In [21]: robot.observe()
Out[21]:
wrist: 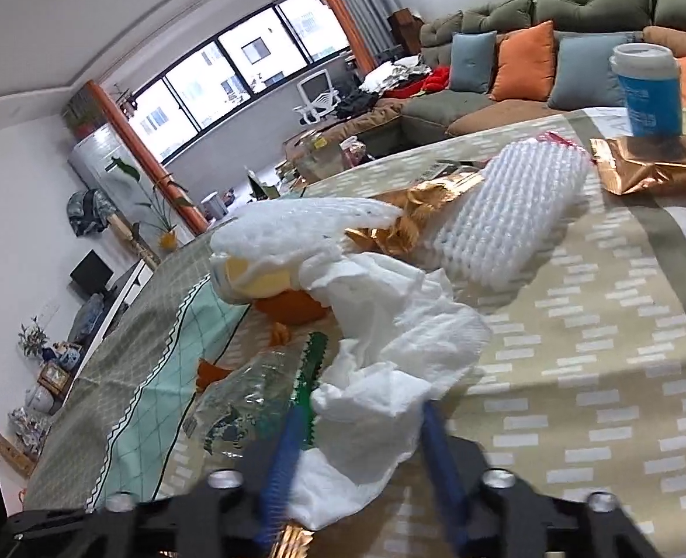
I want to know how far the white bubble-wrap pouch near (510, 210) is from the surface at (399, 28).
343.2 cm
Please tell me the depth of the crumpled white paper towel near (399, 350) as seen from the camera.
12.4 cm
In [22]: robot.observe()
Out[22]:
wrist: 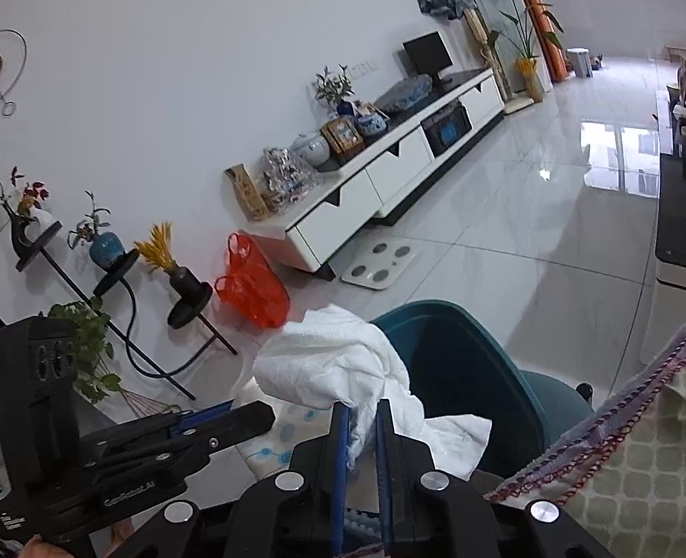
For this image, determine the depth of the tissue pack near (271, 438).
17.6 cm
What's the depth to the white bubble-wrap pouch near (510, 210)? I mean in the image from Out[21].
16.6 cm
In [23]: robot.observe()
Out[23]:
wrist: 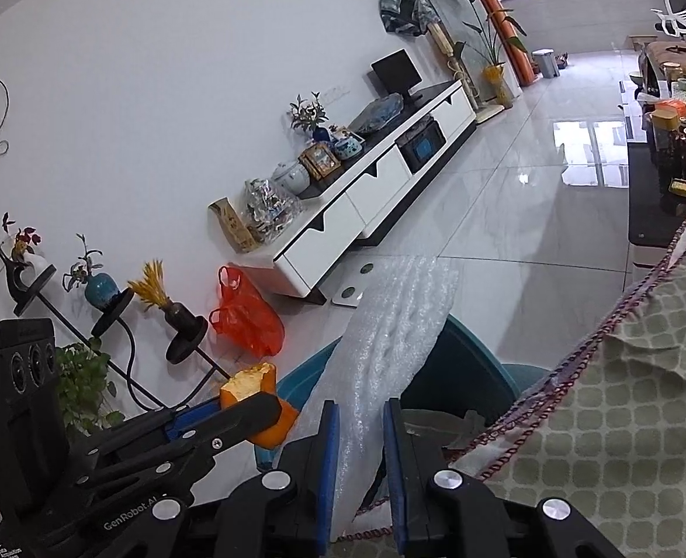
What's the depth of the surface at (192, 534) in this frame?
5.8 cm
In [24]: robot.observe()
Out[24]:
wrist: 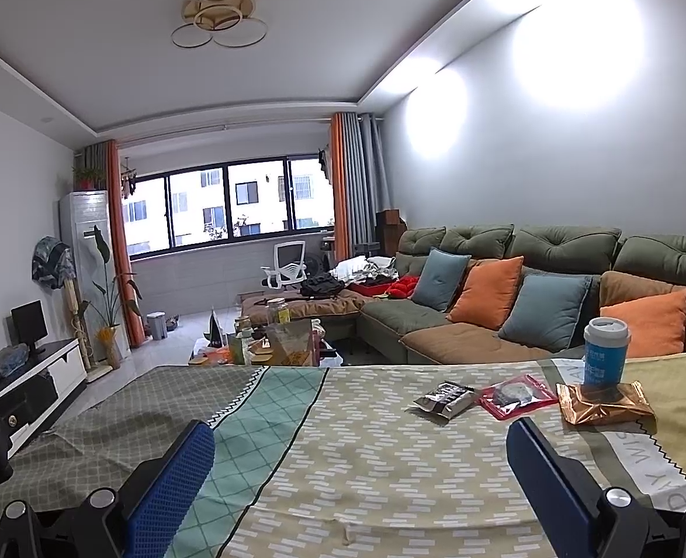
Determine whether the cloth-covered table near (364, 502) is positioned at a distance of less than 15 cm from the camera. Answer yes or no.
no
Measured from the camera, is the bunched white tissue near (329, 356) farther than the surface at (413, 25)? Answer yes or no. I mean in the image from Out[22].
no
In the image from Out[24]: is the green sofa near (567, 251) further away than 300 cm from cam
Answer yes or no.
no
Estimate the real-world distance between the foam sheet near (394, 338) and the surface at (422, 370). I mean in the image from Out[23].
22.0 cm
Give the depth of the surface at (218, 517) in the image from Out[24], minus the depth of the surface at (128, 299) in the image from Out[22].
-107.3 cm
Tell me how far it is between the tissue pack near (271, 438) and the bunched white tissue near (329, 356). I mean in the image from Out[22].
8.2 cm
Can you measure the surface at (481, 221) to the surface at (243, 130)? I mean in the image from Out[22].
114.9 cm
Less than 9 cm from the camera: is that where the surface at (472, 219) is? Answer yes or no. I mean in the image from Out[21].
no
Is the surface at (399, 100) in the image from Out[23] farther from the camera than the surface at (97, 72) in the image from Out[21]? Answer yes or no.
no
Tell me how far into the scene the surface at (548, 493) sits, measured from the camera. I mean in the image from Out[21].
8.2 cm
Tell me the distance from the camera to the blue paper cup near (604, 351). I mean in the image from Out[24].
30.5 cm
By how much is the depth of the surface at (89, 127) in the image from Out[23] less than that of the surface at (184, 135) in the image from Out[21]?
318.5 cm
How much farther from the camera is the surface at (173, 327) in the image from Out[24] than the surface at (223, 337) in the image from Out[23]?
237.8 cm
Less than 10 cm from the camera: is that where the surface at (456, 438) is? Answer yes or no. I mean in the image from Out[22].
no
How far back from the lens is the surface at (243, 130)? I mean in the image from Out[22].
154.0 cm
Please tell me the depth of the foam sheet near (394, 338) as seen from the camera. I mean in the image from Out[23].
14.0 cm
